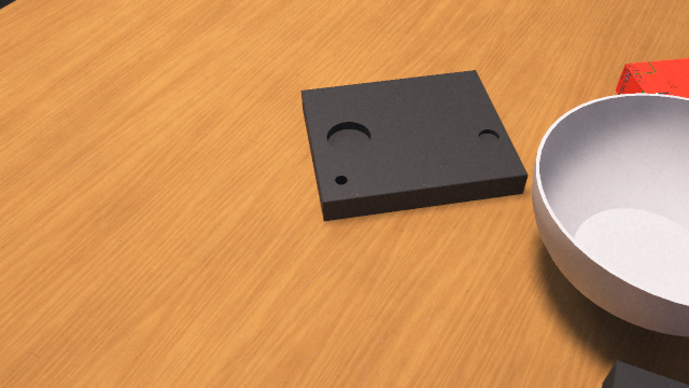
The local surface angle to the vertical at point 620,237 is 90°.
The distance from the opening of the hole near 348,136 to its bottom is 8 mm.
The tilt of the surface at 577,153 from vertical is 25°.
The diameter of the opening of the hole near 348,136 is 35 mm.
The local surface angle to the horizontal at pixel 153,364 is 0°.
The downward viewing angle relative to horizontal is 48°.
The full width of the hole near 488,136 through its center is 16 mm.
